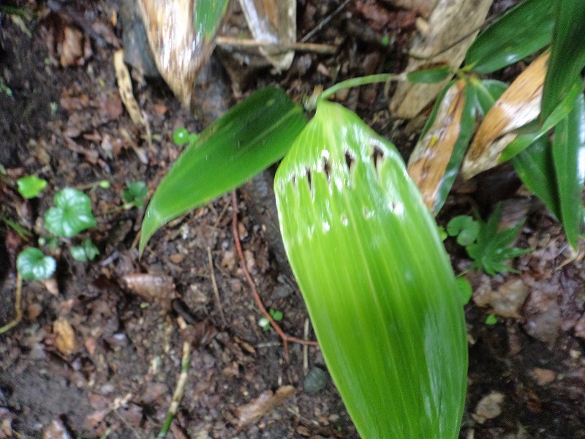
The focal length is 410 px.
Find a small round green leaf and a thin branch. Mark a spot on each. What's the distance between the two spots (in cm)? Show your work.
Small round green leaf: at (69, 214), depth ≈ 38.3 cm
Thin branch: at (254, 288), depth ≈ 40.8 cm
Difference across the image ≈ 18.5 cm
Depth difference = 40.8 - 38.3 = 2.5 cm
Straight-line distance = √(difference across the image² + depth difference²) = √(18.5² + 2.5²) = 18.7 cm
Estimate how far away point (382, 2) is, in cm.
31.9
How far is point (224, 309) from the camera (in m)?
0.414
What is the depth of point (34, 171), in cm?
41.1
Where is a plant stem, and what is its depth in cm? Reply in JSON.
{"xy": [352, 84], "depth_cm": 26.4}
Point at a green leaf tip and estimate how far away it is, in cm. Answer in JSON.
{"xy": [225, 156], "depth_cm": 26.4}
